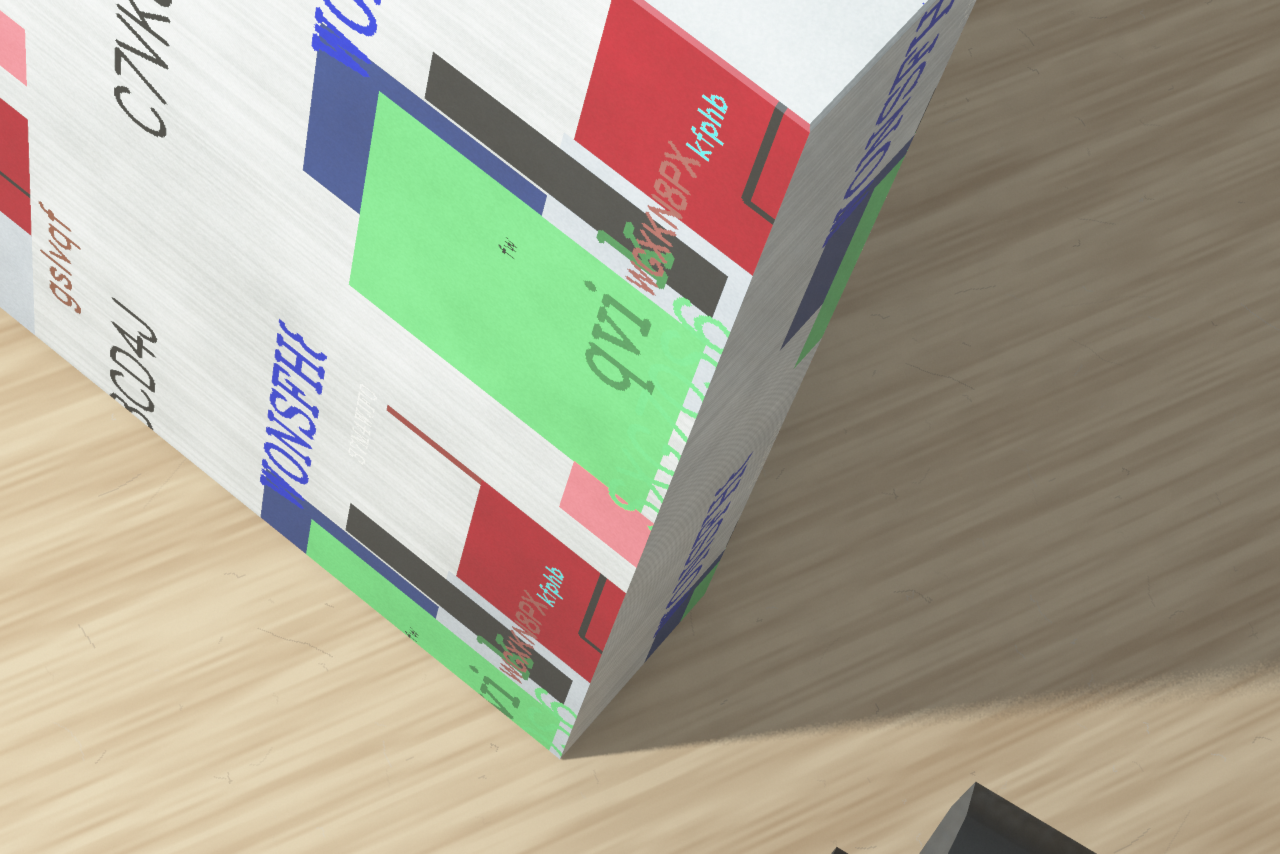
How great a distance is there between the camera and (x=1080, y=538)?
2.443 ft

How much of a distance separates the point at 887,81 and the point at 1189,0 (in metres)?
0.373

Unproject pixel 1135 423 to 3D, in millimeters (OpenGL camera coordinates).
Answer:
(128, 1, -763)

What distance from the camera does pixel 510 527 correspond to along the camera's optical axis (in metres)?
0.622

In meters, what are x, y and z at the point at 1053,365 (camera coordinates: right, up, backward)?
(0.108, 0.016, -0.767)

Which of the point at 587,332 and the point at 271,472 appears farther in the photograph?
the point at 271,472

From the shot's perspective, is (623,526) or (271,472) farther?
(271,472)

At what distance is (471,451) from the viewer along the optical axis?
0.609 metres

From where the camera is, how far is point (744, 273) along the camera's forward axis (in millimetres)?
494

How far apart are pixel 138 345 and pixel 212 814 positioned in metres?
0.110

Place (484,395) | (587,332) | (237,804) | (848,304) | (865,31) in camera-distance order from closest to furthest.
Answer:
(865,31), (587,332), (484,395), (237,804), (848,304)

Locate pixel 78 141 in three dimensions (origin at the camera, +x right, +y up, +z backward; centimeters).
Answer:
(-12.0, 6.1, -62.7)

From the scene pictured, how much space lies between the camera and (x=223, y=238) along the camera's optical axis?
614 mm

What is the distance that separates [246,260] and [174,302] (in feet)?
0.147

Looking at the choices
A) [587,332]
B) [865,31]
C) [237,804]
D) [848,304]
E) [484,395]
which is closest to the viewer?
[865,31]

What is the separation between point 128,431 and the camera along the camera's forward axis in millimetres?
714

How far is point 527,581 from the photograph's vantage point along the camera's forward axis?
63.6 centimetres

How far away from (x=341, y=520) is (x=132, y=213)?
3.54 inches

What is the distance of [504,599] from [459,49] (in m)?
0.179

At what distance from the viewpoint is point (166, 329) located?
66.7 cm

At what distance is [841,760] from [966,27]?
0.727 ft

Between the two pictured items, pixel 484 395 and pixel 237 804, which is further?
pixel 237 804

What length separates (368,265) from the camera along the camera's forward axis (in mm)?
580
